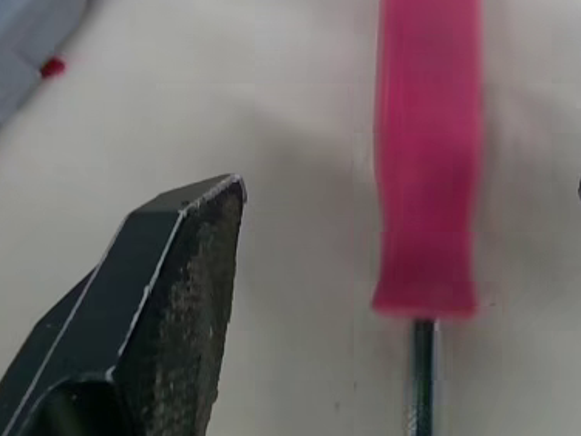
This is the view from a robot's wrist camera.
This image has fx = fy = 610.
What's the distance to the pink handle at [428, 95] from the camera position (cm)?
10.2 cm.
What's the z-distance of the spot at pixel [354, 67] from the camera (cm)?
I'd say 12.3 cm.
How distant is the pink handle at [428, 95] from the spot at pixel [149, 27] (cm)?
I get 6.7 cm.
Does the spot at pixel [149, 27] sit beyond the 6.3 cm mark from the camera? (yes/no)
Yes.
